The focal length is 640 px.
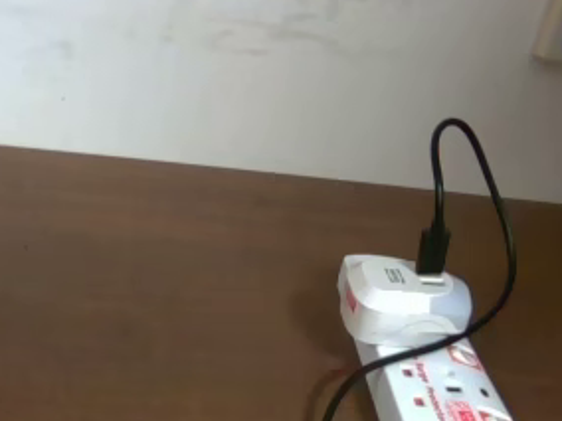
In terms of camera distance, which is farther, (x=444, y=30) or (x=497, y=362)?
(x=444, y=30)

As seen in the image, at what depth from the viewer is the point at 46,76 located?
562 mm

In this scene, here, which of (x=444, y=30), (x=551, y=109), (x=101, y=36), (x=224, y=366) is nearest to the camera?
(x=224, y=366)

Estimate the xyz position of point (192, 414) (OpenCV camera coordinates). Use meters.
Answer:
(-0.046, 0.106, 0.327)

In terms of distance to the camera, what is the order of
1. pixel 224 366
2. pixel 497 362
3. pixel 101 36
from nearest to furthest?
pixel 224 366
pixel 497 362
pixel 101 36

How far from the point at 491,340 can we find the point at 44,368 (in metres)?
0.289

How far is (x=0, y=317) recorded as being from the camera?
36.5 cm

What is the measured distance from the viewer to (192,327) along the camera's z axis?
0.392 m

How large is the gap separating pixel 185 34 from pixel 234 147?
4.50 inches

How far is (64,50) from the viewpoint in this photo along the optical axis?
55.5 cm

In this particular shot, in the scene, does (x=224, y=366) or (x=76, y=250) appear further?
(x=76, y=250)

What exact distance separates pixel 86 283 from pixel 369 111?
0.327 meters

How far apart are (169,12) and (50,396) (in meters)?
0.358

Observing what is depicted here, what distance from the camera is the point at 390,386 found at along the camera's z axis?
337 mm

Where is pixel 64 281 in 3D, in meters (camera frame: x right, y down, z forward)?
(-0.143, 0.047, 0.409)

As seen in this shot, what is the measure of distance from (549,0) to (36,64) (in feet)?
1.479

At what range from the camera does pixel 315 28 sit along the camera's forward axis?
1.895 feet

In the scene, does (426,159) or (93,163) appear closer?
(93,163)

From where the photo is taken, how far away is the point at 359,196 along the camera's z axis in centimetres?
61.9

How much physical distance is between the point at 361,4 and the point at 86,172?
0.280m

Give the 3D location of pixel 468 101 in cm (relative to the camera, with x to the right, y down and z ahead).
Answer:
(17.1, -10.0, 62.8)

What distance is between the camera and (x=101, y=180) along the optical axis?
0.554m

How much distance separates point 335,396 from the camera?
1.163ft
